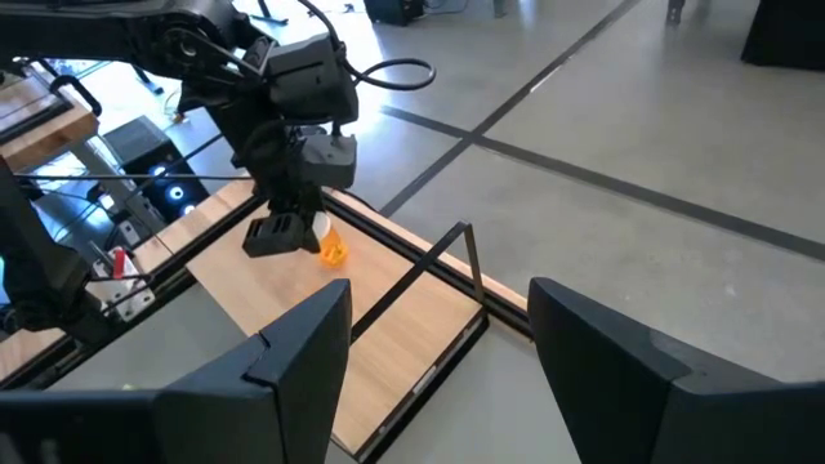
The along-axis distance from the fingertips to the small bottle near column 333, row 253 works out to 15.5 inches.
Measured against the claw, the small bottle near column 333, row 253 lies left.
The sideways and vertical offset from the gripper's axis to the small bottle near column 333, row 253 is 4.3 inches left and 6.3 inches down.
